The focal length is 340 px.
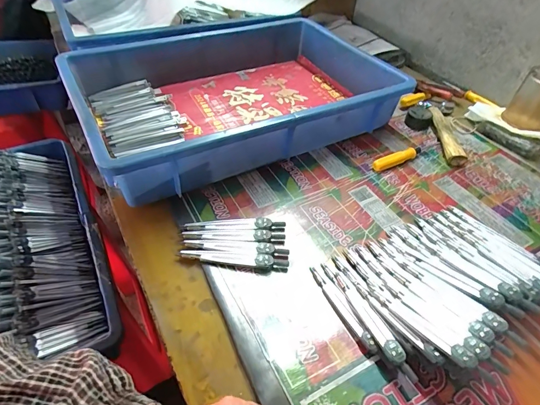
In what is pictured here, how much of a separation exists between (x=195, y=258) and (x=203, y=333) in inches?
3.00

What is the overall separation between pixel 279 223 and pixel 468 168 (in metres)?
0.293

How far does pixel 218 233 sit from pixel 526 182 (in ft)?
1.363

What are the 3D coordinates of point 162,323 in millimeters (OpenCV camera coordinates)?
(-95, 106, 301)

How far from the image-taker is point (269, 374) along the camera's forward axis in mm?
272

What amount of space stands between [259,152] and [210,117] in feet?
0.452

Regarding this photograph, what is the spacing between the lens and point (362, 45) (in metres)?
0.688

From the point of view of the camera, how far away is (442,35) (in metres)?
0.626

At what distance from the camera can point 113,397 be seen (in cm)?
24.3

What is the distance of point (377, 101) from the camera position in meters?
0.464

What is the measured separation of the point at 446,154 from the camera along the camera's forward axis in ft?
1.570

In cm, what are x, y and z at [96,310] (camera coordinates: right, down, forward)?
(-22.9, 14.2, 45.2)

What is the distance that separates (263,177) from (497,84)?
44.3cm

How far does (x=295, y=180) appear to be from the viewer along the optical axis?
0.441 meters

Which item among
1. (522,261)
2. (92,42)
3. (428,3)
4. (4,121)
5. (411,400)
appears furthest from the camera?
(4,121)

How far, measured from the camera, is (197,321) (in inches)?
12.02

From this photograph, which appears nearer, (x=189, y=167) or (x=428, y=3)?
(x=189, y=167)

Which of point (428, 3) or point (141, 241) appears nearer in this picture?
point (141, 241)

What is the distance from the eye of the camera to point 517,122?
517 millimetres

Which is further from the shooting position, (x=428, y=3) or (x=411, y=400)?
(x=428, y=3)

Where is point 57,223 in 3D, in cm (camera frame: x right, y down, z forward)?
(-32.6, 3.2, 52.4)

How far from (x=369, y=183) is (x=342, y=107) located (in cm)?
10.3

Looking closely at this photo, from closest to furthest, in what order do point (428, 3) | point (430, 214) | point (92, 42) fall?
1. point (430, 214)
2. point (92, 42)
3. point (428, 3)
